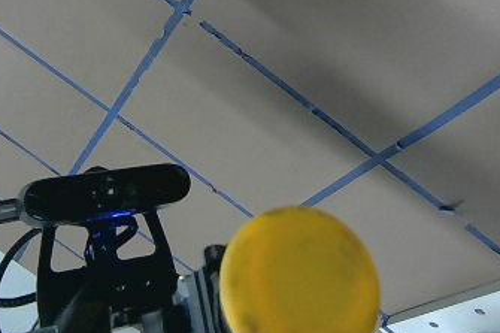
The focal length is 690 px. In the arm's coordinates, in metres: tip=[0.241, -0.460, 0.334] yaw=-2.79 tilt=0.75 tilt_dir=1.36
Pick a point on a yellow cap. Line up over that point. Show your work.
Yellow cap: pixel (299, 277)
Spot straight below the gripper: (337, 271)
Offset right in the picture ≈ -0.007 m
Offset up in the picture ≈ 0.001 m
Picture right, in the arm's axes = (cos(yaw), sin(yaw)) = (cos(-2.79), sin(-2.79)) = (-0.939, -0.344)
Picture up, in the arm's axes = (-sin(yaw), cos(yaw)) = (0.344, -0.939)
Move = offset right · picture right + offset up · picture up = -0.007 · (-0.939, -0.344) + 0.001 · (0.344, -0.939) = (0.007, 0.001) m
Target = tip + move = (0.241, -0.460) + (0.007, 0.001) = (0.248, -0.459) m
Distance to move = √(0.007² + 0.001²) = 0.007 m
Lined up already (within 0.02 m)? 0.007 < 0.02, so yes
